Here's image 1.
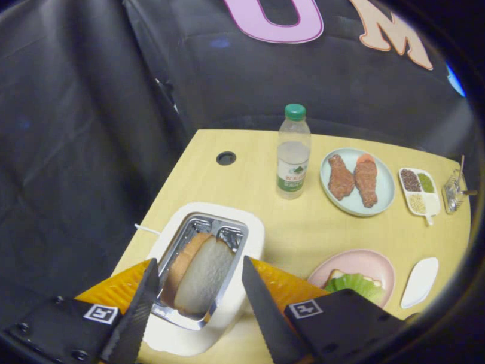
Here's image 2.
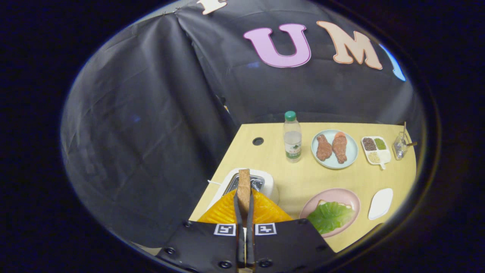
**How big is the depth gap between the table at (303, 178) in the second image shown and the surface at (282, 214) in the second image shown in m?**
0.329 meters more distance.

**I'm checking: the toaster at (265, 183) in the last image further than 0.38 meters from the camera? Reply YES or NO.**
NO

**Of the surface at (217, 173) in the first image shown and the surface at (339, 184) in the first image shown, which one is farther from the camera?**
The surface at (217, 173) in the first image shown lies farther out.

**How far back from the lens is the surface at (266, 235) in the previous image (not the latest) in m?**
The camera is 0.407 meters from the surface at (266, 235) in the previous image (not the latest).

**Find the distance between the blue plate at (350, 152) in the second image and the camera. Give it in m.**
The blue plate at (350, 152) in the second image sits about 0.385 meters away.

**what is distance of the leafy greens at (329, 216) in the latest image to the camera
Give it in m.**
That's 0.234 meters.

